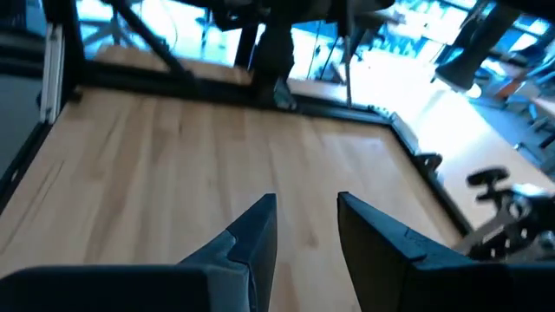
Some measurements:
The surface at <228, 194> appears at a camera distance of 0.449 m.
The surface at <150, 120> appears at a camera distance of 0.514 m.
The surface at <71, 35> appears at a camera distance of 0.462 m.
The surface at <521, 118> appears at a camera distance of 3.683 m.
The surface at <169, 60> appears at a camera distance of 0.526 m.
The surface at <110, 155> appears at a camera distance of 0.433 m.
